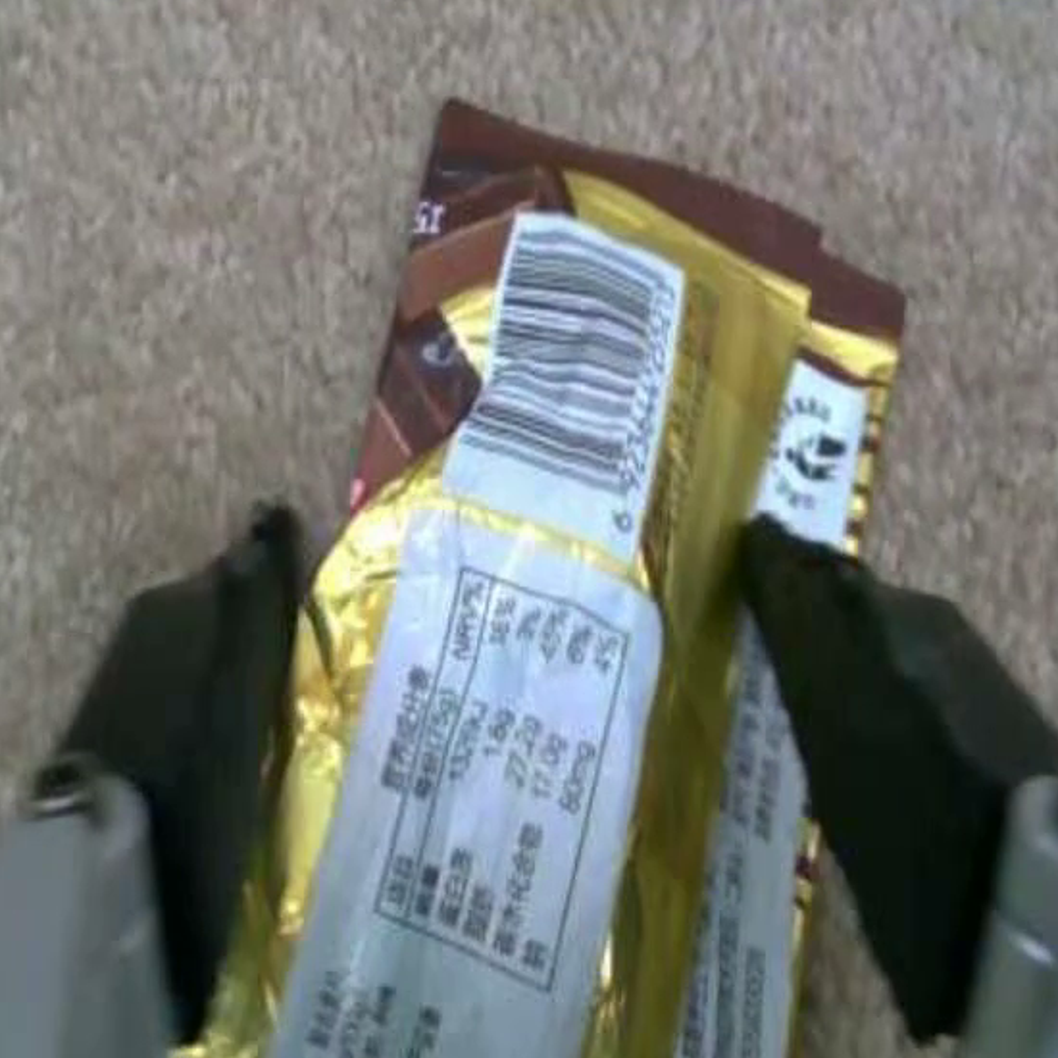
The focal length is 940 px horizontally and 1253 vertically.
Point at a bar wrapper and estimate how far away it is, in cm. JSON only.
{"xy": [458, 993], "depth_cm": 10.3}
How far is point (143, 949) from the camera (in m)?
0.080
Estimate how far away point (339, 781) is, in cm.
10.8
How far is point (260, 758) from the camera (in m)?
0.105
